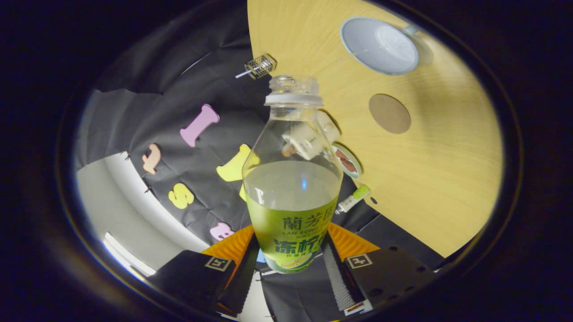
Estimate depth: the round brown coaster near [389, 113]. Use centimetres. 25.2 centimetres
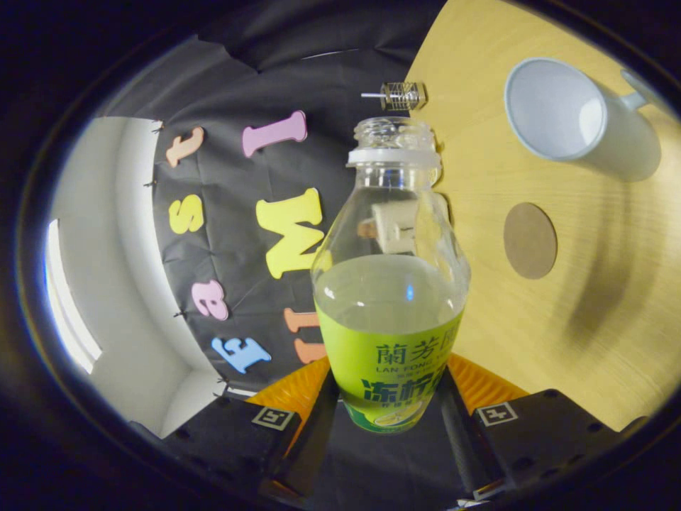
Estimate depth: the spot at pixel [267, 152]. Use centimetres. 77.7 centimetres
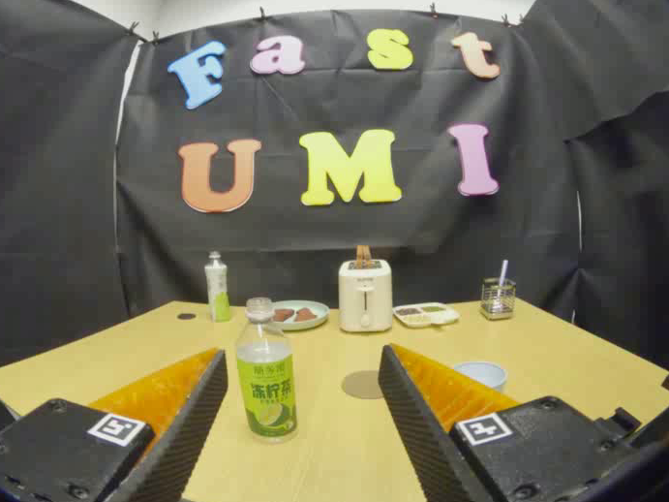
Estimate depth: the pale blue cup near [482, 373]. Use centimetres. 32.5 centimetres
